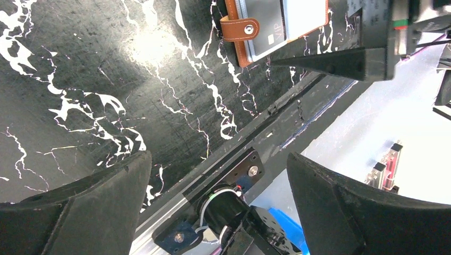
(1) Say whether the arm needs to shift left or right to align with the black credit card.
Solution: Right.
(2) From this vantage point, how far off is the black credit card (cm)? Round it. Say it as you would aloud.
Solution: Twenty-six centimetres.
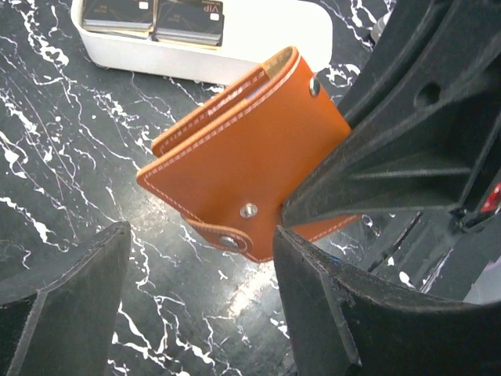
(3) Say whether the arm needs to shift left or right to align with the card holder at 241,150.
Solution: Right.
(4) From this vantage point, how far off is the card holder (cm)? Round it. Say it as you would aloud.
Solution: Thirteen centimetres.
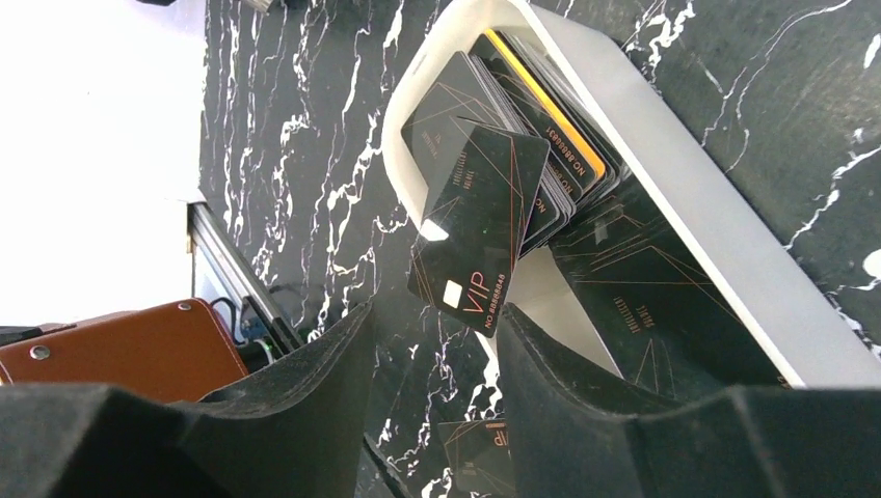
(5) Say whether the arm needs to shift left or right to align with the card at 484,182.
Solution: Right.
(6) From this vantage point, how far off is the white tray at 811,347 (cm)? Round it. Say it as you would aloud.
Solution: Thirteen centimetres.
